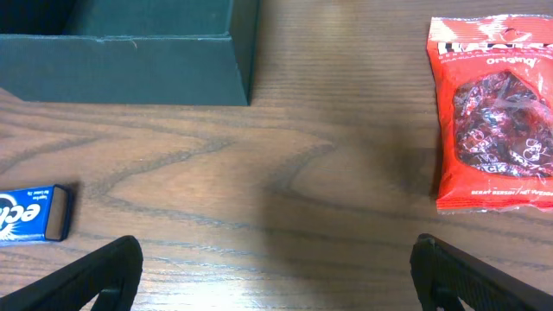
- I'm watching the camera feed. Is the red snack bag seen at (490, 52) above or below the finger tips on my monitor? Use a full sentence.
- The red snack bag seen at (490, 52) appears above the finger tips in the image.
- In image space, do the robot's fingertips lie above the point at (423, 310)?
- Yes.
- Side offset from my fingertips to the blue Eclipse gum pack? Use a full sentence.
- In the left-right direction, the blue Eclipse gum pack is displaced from the claw by 6.3 inches left.
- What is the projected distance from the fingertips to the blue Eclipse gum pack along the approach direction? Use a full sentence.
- In the gripper's forward direction, the gap from the tips to the blue Eclipse gum pack measures 3.2 inches.
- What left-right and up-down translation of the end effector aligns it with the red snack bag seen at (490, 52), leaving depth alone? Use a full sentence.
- Getting the TCP in line with the red snack bag takes 6.6 inches right and 2.1 inches up.
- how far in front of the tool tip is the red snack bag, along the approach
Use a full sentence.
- Along the gripper's pointing direction, the red snack bag lies ahead of the fingertips by 6.2 inches.
